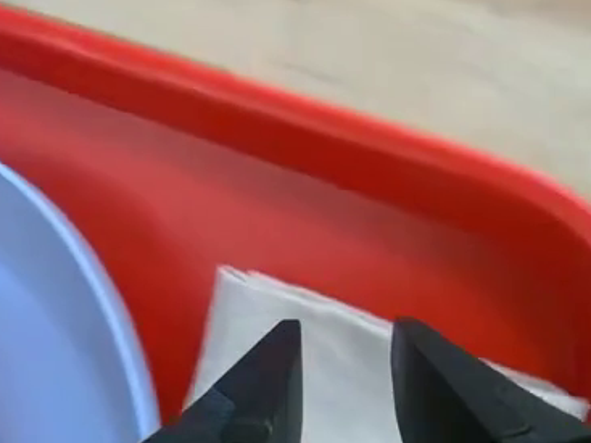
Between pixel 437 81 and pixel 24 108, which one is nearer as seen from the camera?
pixel 437 81

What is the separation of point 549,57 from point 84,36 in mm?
161

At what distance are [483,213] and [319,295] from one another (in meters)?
0.058

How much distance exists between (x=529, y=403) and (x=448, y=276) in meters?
0.108

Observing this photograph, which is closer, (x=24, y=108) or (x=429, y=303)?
(x=429, y=303)

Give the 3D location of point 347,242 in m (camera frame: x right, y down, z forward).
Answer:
(0.018, 0.008, 0.182)

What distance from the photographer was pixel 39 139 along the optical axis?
0.223 metres

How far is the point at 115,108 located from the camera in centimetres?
21.2

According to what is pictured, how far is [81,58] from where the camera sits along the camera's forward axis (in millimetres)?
197

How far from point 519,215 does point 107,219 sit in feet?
0.506

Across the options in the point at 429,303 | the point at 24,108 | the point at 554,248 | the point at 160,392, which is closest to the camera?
the point at 554,248

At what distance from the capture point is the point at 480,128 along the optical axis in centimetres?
17.2

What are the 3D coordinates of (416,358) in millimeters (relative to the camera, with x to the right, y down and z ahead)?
(19, 22, 83)

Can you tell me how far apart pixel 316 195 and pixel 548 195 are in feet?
0.246

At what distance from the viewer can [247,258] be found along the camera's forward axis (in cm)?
19.3

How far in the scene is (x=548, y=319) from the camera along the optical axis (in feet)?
0.529

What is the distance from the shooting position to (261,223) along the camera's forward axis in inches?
7.56

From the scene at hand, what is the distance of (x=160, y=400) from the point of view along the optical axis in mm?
200

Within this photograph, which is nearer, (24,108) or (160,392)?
(160,392)

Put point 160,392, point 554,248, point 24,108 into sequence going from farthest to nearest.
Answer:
1. point 24,108
2. point 160,392
3. point 554,248

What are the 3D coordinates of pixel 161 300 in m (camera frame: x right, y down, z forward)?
(-0.052, 0.031, 0.203)

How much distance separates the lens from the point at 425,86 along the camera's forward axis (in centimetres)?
17.8

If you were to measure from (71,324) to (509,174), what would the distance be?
0.558 feet
